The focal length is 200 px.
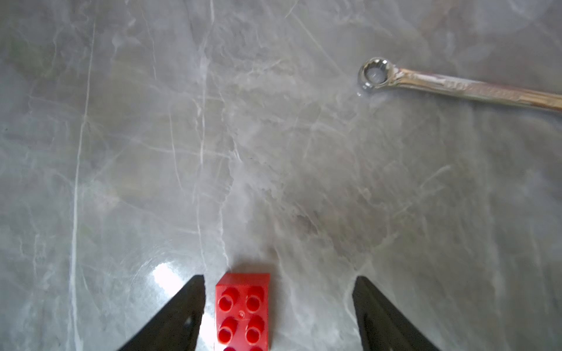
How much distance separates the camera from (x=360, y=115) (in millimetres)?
147

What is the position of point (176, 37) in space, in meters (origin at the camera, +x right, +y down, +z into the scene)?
(-0.081, -0.102, 0.157)

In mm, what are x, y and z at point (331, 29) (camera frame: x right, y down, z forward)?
(41, -106, 154)

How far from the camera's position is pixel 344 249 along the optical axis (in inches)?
5.46

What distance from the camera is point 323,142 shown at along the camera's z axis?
146 millimetres

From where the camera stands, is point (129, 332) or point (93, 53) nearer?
point (129, 332)

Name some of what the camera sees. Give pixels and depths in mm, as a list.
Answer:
- desk (274, 152): 146 mm
- red brick (243, 310): 121 mm

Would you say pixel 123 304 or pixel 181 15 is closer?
pixel 123 304

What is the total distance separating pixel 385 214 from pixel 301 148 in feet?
0.243

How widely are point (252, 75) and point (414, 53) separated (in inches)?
4.95

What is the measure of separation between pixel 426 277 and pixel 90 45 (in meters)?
0.301

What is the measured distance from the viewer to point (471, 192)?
140 mm

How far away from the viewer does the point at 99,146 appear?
5.88 inches

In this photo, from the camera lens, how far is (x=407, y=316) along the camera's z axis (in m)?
0.134

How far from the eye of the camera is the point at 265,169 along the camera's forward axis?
14.5 centimetres

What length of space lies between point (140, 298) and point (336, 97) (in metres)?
0.195

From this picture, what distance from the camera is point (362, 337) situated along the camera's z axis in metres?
0.086
